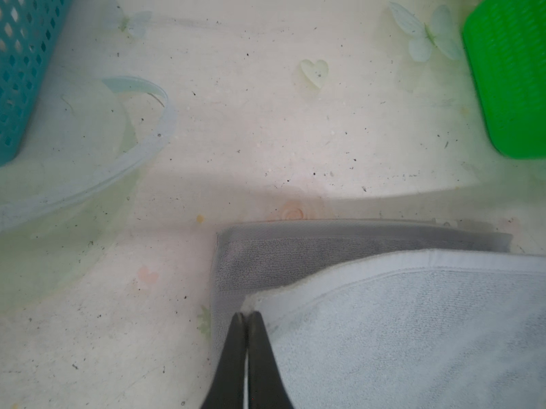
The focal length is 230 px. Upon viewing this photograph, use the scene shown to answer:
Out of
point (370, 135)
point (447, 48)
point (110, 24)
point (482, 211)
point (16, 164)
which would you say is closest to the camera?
point (16, 164)

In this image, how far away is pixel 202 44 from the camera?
0.219m

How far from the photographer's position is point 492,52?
0.301 metres

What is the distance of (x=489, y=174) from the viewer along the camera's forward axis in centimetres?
31.6

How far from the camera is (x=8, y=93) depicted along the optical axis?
129mm

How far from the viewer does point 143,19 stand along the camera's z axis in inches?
7.98

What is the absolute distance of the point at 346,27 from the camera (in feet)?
0.921

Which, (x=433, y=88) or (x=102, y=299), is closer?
(x=102, y=299)

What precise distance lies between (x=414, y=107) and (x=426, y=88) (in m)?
0.036

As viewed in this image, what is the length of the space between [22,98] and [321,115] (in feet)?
0.838

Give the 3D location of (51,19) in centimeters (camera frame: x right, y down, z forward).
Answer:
(-17.2, -13.5, 15.6)

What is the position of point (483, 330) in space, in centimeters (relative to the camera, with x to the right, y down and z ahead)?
(16.7, 9.4, 21.0)

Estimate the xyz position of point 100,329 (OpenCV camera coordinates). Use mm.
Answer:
(-129, 87, 161)

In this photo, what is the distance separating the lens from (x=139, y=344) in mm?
168

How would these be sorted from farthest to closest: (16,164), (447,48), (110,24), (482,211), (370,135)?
(447,48)
(482,211)
(370,135)
(110,24)
(16,164)

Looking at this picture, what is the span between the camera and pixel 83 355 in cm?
15.5

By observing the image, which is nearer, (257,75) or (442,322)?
(442,322)

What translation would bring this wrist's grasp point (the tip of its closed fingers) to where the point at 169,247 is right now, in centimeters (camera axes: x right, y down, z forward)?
(-7.5, -1.4, 8.9)

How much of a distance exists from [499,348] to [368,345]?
5.06 inches

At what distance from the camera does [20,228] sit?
15.2cm

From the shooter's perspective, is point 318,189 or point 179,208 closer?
point 179,208

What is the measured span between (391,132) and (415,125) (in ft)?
0.122

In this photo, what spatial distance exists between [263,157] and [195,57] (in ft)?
0.372

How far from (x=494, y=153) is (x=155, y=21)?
42.3 centimetres

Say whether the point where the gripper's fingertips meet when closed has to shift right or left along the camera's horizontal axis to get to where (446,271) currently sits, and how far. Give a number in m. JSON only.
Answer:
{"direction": "right", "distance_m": 0.139}

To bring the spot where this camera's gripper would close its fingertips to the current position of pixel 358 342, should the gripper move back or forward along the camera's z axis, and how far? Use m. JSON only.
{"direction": "forward", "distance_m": 0.078}

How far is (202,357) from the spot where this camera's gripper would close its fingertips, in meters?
0.118
